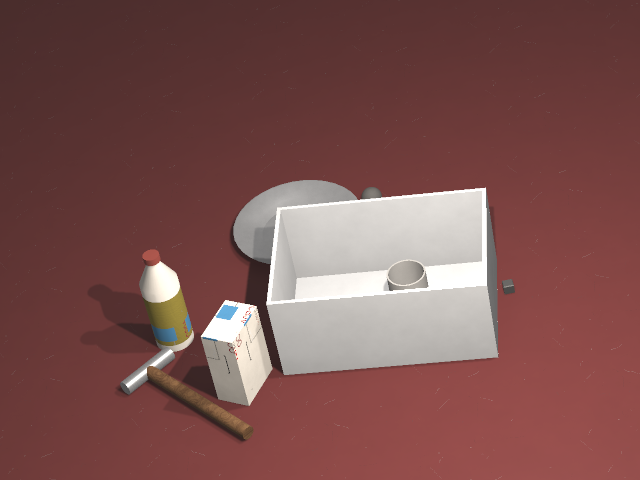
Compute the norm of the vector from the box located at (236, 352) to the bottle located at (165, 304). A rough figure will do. 0.2 m.
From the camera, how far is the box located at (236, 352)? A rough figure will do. 3.5 m.
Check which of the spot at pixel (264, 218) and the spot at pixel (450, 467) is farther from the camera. The spot at pixel (264, 218).
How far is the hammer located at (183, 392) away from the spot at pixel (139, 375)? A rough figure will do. 0.1 m.
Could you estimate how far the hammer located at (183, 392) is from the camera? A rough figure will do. 3.6 m.
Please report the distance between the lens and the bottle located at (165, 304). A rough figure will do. 3.6 m.
